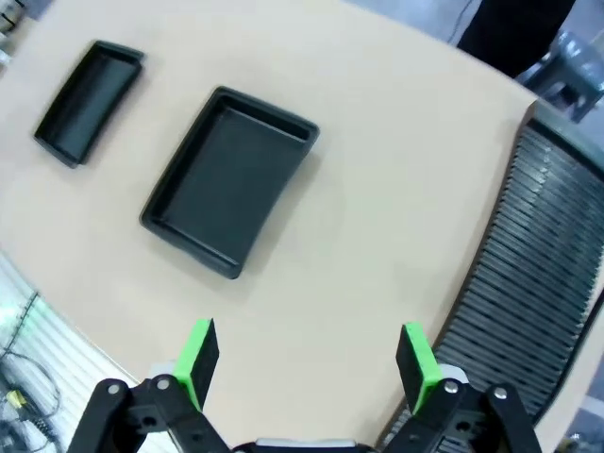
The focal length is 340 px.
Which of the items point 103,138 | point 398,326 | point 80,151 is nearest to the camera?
point 398,326

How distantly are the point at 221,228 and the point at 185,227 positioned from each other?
0.045m

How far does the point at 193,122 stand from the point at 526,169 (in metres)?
0.400

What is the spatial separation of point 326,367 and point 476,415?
28.5 centimetres

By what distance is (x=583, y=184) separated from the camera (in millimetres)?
331

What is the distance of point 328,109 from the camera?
1.283 ft

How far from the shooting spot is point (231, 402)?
351mm

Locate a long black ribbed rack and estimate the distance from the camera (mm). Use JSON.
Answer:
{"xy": [519, 274], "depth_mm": 327}

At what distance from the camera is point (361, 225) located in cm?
37.0

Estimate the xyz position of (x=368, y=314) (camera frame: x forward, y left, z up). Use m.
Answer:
(0.356, -0.071, -0.087)

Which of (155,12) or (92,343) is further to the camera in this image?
(155,12)

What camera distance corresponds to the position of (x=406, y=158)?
37.7 centimetres

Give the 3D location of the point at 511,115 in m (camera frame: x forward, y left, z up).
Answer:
(0.374, -0.279, 0.160)

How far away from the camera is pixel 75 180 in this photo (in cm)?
40.6

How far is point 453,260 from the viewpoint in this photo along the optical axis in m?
0.357

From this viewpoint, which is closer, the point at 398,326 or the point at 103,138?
the point at 398,326

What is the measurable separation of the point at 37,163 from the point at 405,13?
1659 millimetres

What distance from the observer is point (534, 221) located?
334mm
